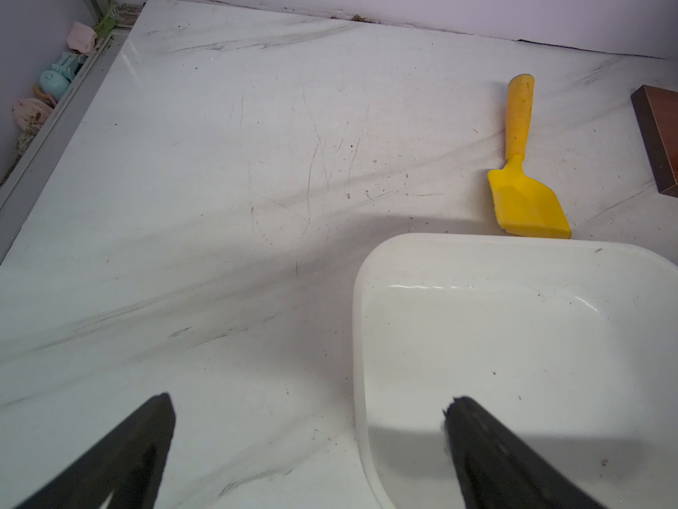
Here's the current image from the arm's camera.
the surface at x=557, y=275 distance to camera: 0.260 meters.
closer to camera (the surface at x=551, y=159 vs the surface at x=213, y=372): The surface at x=213, y=372.
foreground pick, the surface at x=56, y=283 vs the surface at x=418, y=70: The surface at x=56, y=283.
